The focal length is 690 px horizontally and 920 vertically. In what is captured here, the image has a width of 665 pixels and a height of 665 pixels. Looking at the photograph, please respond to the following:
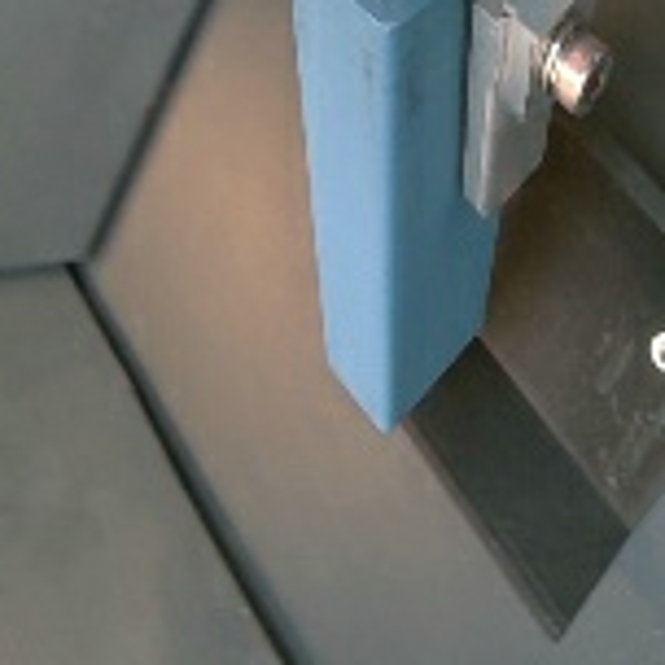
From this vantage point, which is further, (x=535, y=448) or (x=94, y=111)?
(x=94, y=111)

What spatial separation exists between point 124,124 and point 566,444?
24.9cm

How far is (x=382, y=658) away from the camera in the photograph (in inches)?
11.93

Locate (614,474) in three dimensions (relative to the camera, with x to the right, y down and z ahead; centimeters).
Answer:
(9.9, 3.8, 23.5)

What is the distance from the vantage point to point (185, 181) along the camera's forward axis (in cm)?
35.2

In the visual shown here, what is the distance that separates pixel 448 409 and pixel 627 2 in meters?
0.128

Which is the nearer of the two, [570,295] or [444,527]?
[570,295]

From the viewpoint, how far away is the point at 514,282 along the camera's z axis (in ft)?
0.824

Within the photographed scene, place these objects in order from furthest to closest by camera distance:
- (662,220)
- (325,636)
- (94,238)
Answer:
1. (94,238)
2. (325,636)
3. (662,220)

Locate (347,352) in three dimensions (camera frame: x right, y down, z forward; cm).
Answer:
(0.4, 0.4, 18.1)

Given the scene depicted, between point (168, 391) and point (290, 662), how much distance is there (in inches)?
4.65

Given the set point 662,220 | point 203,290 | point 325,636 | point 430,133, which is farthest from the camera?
point 203,290

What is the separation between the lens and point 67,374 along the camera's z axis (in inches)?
14.74

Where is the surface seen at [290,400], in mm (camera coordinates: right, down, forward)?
(-18, 23, 323)

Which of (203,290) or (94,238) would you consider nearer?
(203,290)

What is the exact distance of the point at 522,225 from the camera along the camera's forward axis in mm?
248

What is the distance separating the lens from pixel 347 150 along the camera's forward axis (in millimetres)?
130

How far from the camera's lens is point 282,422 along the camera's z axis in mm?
327

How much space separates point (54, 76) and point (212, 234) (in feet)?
0.323

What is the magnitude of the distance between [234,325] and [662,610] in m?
0.208

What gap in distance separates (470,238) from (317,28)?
0.199 ft

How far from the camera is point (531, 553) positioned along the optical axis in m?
0.229

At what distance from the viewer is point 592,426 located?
0.238 meters
